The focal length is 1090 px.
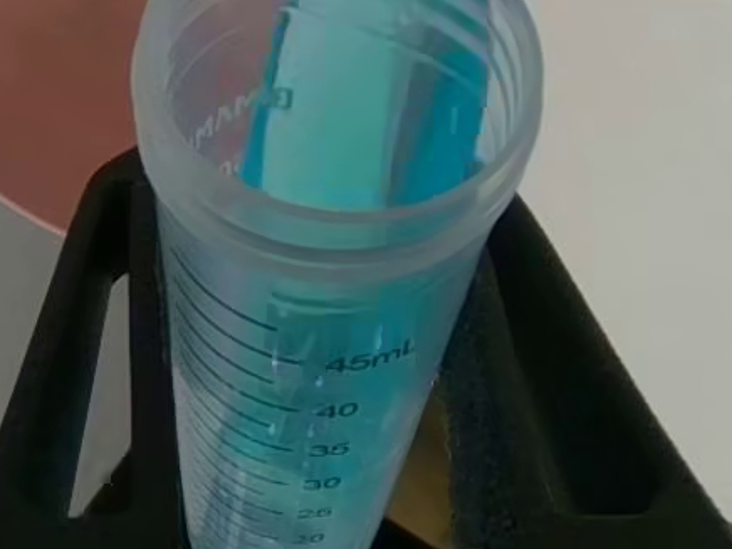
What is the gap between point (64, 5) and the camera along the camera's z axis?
0.926ft

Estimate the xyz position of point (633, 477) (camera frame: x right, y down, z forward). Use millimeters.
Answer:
(20, 15, 88)

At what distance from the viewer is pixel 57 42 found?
0.282 m

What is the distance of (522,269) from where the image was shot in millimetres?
109

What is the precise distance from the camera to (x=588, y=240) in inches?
12.06

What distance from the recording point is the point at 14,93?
27.6 cm

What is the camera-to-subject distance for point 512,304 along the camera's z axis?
0.107m

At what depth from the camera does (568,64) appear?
26.8 cm

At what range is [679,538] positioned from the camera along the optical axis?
0.080 meters

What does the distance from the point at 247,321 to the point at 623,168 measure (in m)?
0.195

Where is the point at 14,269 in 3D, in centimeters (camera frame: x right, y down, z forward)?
(-17.9, -0.2, 53.4)

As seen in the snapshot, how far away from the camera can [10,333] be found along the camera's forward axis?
55.9 cm

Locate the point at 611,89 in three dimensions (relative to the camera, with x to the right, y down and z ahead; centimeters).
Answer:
(5.8, -4.4, 26.7)
